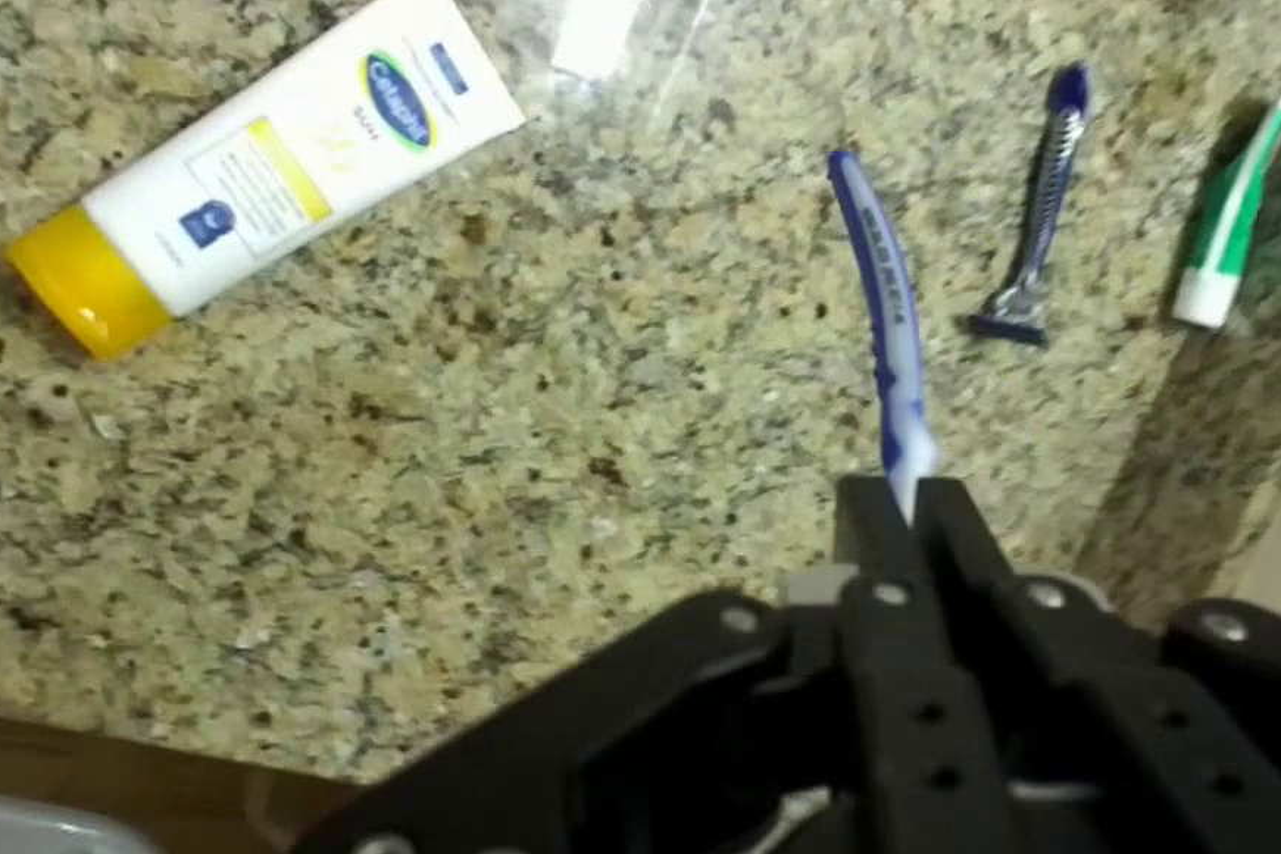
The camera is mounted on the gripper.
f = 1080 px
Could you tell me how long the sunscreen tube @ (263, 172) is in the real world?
16 cm

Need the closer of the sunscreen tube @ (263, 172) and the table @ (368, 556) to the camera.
The sunscreen tube

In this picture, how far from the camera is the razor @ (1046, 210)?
49 cm

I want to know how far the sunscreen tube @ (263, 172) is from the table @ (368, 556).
15 cm

